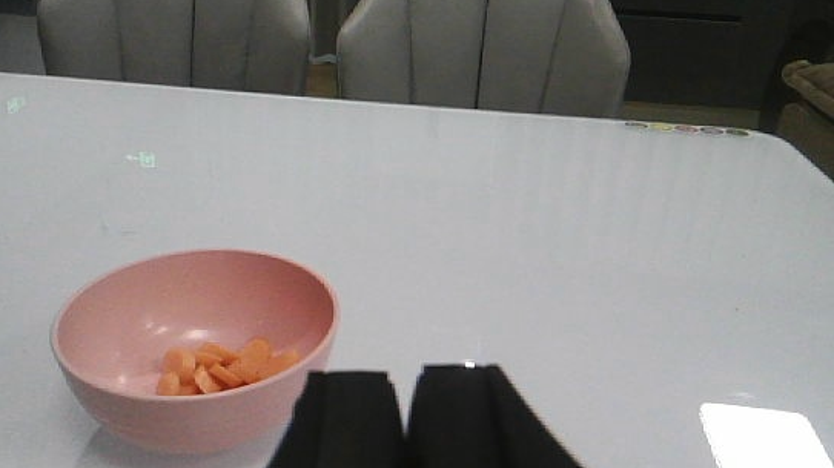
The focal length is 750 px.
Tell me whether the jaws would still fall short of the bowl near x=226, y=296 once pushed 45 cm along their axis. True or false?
False.
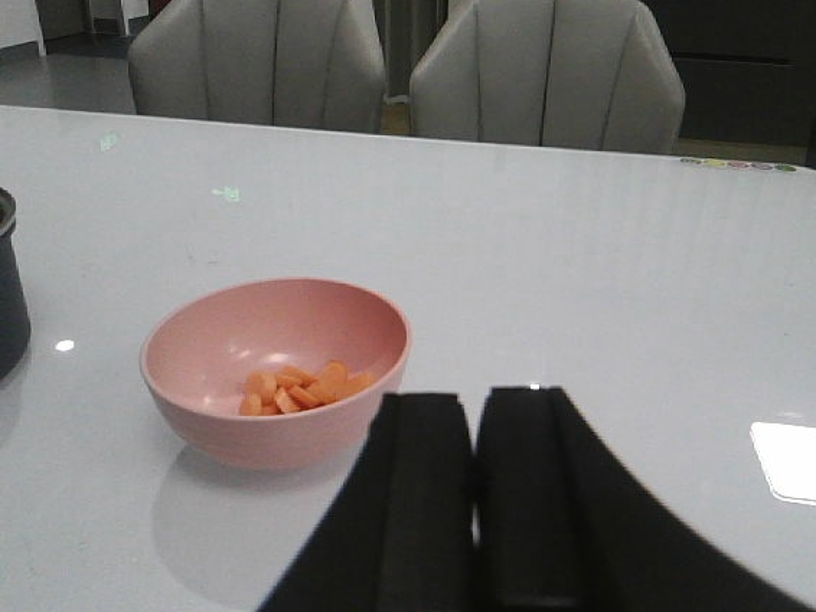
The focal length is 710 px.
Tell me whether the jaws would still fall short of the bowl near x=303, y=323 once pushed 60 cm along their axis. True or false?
False.
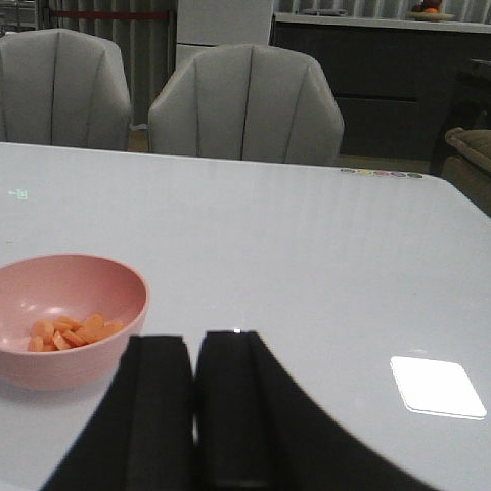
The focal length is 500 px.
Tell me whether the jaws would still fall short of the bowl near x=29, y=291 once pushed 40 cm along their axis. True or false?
False.
